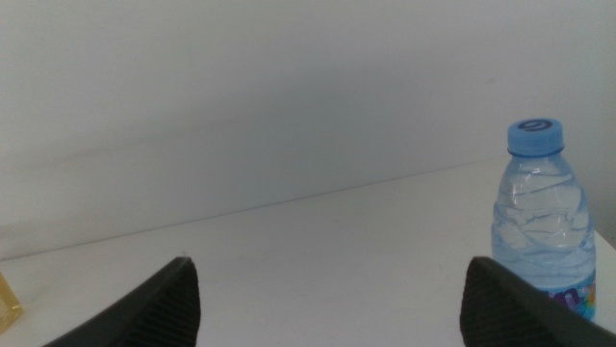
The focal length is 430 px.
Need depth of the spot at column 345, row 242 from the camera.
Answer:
~0.506m.
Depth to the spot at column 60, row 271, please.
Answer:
~0.627m.
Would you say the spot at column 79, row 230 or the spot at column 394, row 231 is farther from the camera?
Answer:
The spot at column 79, row 230.
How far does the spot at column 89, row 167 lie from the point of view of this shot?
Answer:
~0.644m.
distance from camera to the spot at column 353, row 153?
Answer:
~0.613m.
